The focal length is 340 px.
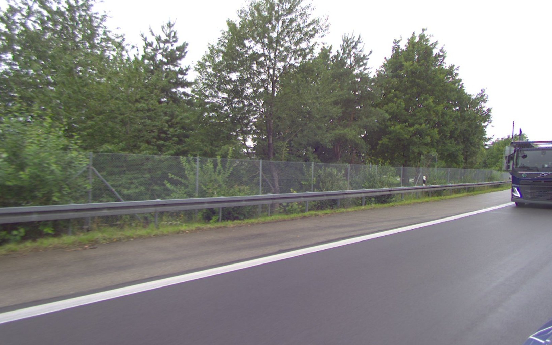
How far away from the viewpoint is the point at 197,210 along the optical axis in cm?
1012

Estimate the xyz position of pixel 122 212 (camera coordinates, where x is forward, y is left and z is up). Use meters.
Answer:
(7.91, 3.63, -0.91)

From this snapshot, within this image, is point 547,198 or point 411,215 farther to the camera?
point 547,198

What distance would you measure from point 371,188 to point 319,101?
4832 millimetres

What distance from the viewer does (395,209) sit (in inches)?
552

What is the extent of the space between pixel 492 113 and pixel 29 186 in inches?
1569

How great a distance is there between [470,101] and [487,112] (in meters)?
4.99

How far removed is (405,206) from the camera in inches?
603

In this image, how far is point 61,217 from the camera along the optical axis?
707 centimetres

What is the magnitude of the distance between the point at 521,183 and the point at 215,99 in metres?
14.6

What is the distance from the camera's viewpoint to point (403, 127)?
27.2 m

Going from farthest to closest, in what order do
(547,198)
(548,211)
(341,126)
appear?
(341,126) → (547,198) → (548,211)

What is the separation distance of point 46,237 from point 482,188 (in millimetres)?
29621

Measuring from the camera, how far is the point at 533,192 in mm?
15413

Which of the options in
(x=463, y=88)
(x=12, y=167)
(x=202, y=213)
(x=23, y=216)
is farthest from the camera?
(x=463, y=88)

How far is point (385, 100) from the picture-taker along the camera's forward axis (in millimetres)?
28103

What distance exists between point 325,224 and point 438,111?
835 inches

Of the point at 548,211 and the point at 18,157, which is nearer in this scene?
the point at 18,157

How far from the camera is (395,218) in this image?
11.1m

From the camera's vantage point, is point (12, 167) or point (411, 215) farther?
point (411, 215)

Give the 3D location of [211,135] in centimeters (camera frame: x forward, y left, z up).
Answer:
(1512, 294, 163)

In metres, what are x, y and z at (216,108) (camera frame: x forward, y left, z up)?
(15.62, 2.78, 2.89)

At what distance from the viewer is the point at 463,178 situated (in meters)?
27.8
